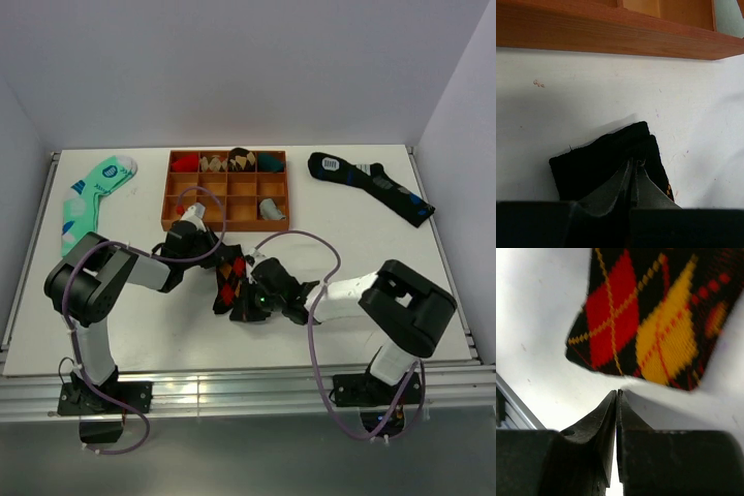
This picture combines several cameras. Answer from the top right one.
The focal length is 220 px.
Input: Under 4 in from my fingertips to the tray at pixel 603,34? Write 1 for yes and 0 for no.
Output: 1
